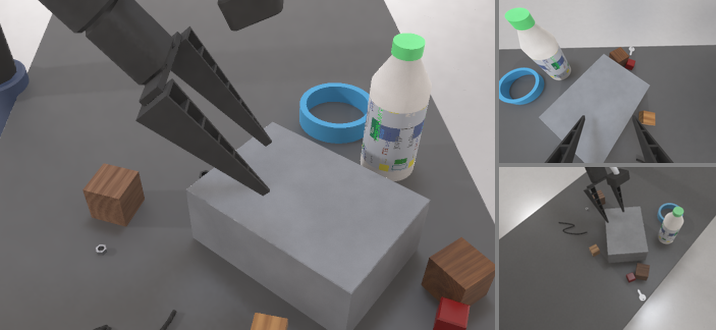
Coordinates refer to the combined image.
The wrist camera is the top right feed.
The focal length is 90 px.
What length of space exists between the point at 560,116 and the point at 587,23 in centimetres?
154.6

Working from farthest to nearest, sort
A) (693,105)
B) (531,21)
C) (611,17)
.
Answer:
(611,17) > (693,105) > (531,21)

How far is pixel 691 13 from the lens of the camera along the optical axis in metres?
1.725

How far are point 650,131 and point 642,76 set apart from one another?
0.153m

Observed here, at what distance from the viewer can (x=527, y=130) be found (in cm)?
21.0

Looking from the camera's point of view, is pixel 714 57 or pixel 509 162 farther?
pixel 714 57

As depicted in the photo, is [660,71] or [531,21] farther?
[660,71]

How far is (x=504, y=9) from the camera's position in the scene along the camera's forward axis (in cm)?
134.2

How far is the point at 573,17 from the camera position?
1407 millimetres

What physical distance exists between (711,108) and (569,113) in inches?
15.17

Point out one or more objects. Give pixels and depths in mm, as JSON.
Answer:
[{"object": "key", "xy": [631, 50], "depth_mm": 326}, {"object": "block", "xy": [647, 118], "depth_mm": 216}, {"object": "cube", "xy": [619, 56], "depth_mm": 263}, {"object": "bottle", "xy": [539, 44], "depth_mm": 155}, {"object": "box", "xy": [600, 106], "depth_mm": 175}]

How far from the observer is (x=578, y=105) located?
0.173 meters

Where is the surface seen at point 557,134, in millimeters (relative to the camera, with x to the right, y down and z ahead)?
(-81, 87, 152)

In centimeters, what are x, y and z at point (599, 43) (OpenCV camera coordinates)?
(-10.7, -51.3, 124.7)

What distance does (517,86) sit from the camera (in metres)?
0.246

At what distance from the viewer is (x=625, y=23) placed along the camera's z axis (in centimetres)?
145.1

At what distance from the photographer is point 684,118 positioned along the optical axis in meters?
0.251

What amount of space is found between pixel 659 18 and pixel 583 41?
135.3cm
